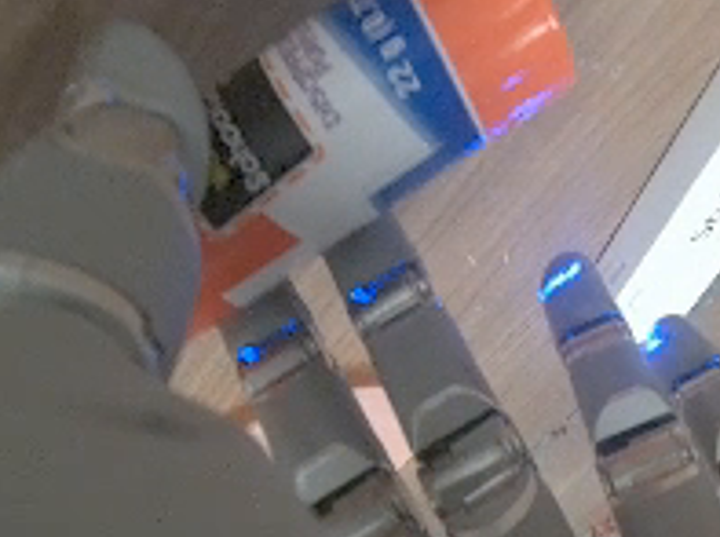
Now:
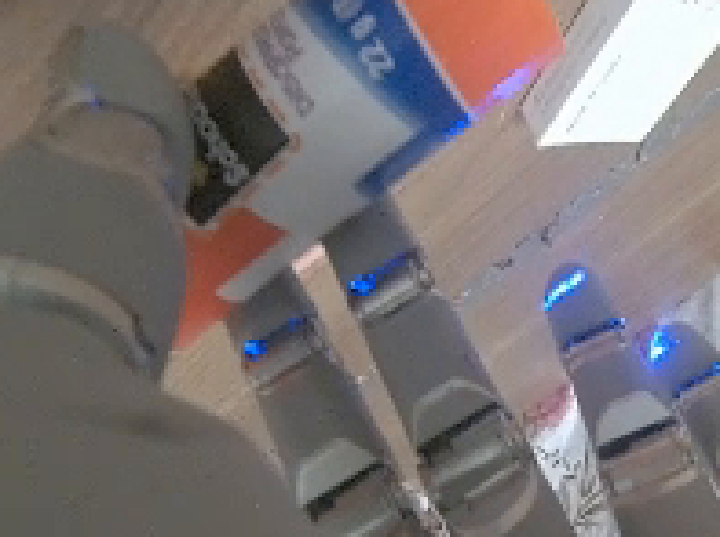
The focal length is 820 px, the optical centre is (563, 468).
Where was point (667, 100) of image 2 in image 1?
[690, 302]
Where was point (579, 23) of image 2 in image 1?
[601, 265]
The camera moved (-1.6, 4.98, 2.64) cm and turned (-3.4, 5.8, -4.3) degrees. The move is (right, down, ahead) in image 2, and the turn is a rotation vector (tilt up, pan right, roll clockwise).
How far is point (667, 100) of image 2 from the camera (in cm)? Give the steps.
Match in image 1: (690, 302)
Lens distortion: small, but non-square pixels can throw off triangulation
Depth by eye ≈ 31.6 cm
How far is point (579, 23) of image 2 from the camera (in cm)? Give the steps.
Match in image 1: (601, 265)
Lens distortion: small, but non-square pixels can throw off triangulation
Depth by eye ≈ 27.3 cm
